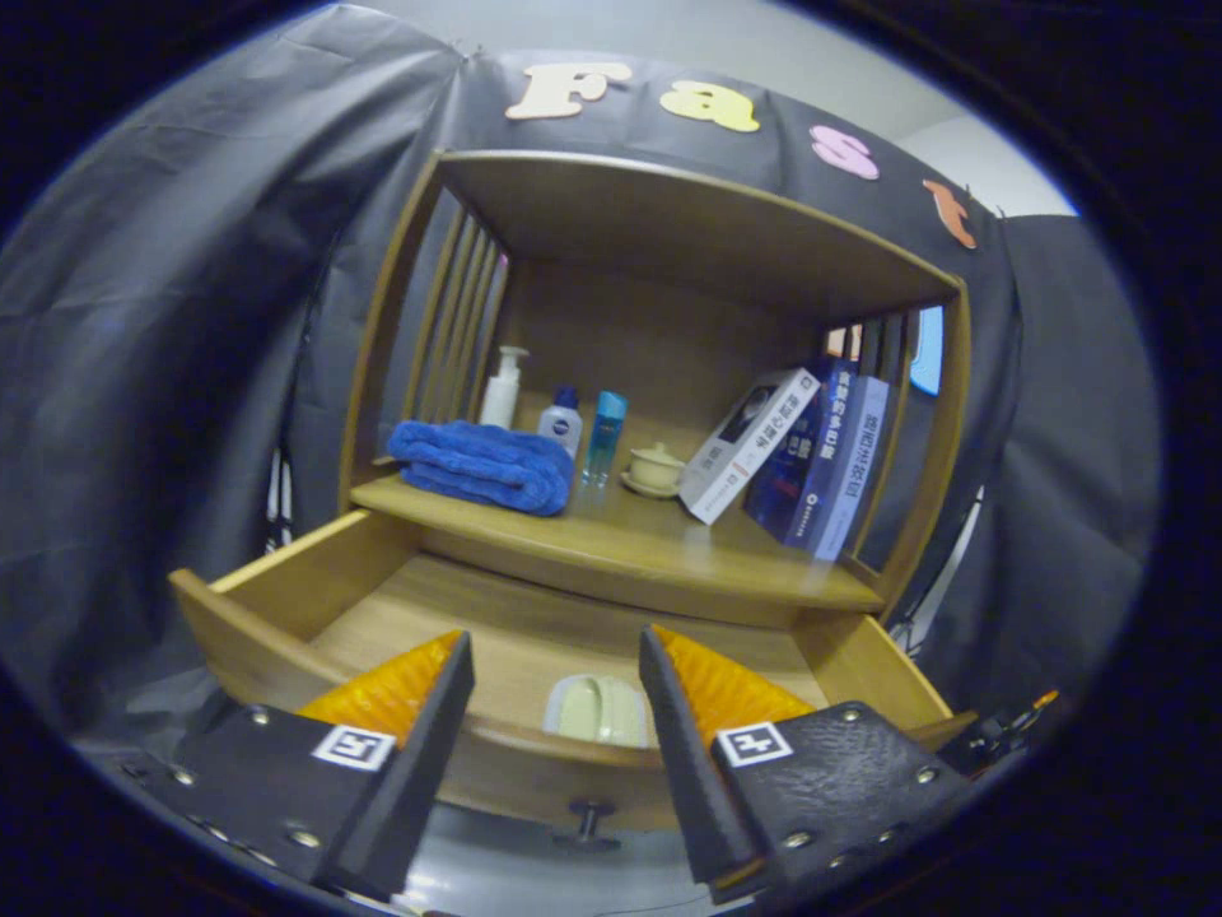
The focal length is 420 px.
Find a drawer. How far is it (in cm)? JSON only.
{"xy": [340, 600], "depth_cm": 31.9}
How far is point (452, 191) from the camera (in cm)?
33.4
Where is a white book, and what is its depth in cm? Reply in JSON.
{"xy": [752, 428], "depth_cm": 47.8}
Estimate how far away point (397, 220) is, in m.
0.598
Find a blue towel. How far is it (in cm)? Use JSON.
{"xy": [493, 466], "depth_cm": 37.2}
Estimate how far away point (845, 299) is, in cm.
41.1
